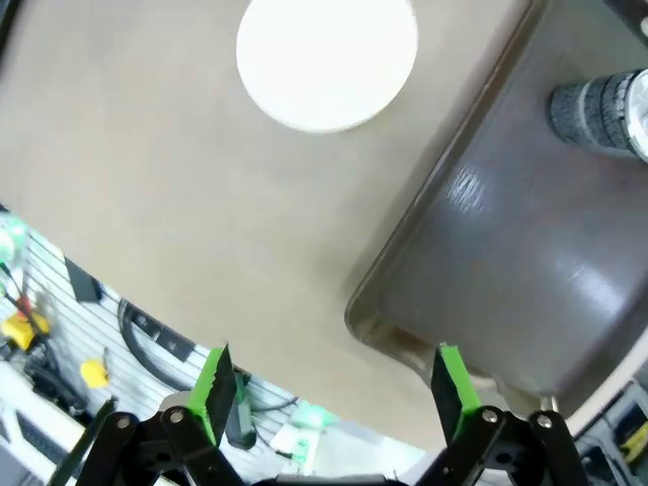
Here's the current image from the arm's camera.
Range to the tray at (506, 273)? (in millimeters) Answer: 290 millimeters
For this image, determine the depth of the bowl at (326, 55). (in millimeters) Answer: 206 millimeters
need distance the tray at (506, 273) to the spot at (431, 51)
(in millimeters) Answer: 192 millimeters
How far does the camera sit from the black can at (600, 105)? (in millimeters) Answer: 156 millimeters
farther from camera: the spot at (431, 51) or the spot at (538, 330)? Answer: the spot at (538, 330)
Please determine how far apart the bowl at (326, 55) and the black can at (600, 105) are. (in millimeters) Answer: 168 millimeters
